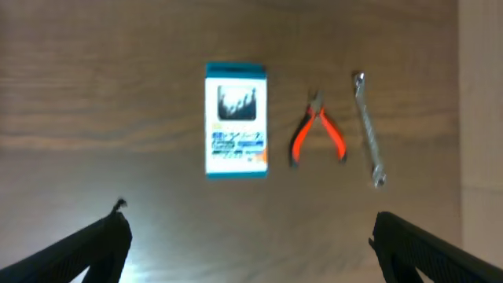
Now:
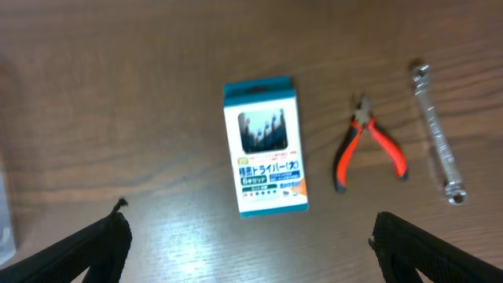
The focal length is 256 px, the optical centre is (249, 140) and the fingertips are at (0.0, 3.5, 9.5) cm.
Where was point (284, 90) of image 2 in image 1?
[258, 72]
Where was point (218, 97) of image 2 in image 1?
[199, 71]
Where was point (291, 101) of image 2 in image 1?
[263, 83]
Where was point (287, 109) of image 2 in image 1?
[258, 89]
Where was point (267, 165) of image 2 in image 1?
[236, 133]
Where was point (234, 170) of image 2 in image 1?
[207, 133]
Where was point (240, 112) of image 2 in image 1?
[219, 85]
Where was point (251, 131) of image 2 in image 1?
[225, 103]
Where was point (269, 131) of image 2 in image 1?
[241, 105]
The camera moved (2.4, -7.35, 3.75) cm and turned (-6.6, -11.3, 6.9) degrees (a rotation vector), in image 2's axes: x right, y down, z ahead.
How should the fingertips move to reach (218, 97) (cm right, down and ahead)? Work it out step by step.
In image 1: (199, 71)
Lens distortion: small
Without the rotation = (199, 71) rotated by (6.6, 11.3, -6.9) degrees = (239, 44)
Parallax in y = 44 − 97 = -53 px
Pixels from centre = 44 − 140 = -96 px
Depth = (focal length × move down − pixels from centre × move ahead) ÷ parallax = (256 × (-7.35) − (-96) × 3.75) ÷ (-53) = (-1881.6 − (-360)) ÷ (-53) = -1521.6 ÷ (-53) = 28.7 cm
Right of the camera = (x − centre x) × depth ÷ focal length = (218 − 249) × 28.7 ÷ 256 = -3.5 cm
Down from the camera = (y − centre y) × depth ÷ focal length = (97 − 140) × 28.7 ÷ 256 = -4.8 cm
From the fingertips = (right, down, depth) − fingertips = (-3.5, -4.8, 28.7) − (0.0, 3.5, 9.5) = (-3.5, -8.3, 19.2) cm
Is that point where the fingertips would close? no
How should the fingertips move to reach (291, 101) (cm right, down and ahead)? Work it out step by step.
In image 1: (263, 83)
Lens distortion: small
Without the rotation = (263, 83) rotated by (6.6, 11.3, -6.9) degrees = (307, 44)
Parallax in y = 44 − 101 = -57 px
Pixels from centre = 44 − 140 = -96 px
Depth = (focal length × move down − pixels from centre × move ahead) ÷ parallax = (256 × (-7.35) − (-96) × 3.75) ÷ (-57) = (-1881.6 − (-360)) ÷ (-57) = -1521.6 ÷ (-57) = 26.7 cm
Right of the camera = (x − centre x) × depth ÷ focal length = (291 − 249) × 26.7 ÷ 256 = 4.4 cm
Down from the camera = (y − centre y) × depth ÷ focal length = (101 − 140) × 26.7 ÷ 256 = -4.1 cm
From the fingertips = (right, down, depth) − fingertips = (4.4, -4.1, 26.7) − (0.0, 3.5, 9.5) = (4.4, -7.6, 17.2) cm
Is that point where the fingertips would close? no
